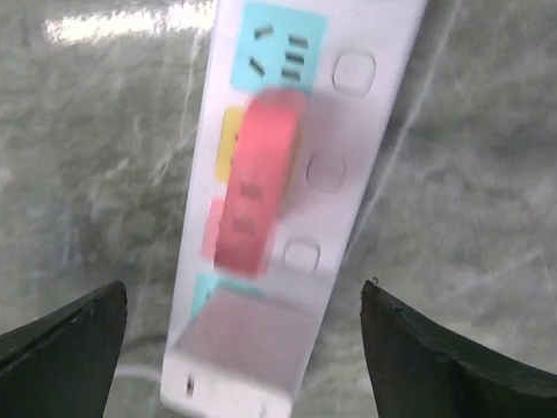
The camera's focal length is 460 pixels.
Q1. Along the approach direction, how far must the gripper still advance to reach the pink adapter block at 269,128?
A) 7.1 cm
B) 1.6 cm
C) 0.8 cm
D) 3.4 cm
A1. D

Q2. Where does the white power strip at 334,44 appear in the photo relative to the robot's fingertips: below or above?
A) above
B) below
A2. A

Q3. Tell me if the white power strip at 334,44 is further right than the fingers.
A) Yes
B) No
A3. A

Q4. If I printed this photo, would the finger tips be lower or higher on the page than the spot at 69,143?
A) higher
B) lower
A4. B

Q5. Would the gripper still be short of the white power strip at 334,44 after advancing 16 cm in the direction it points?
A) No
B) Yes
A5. A

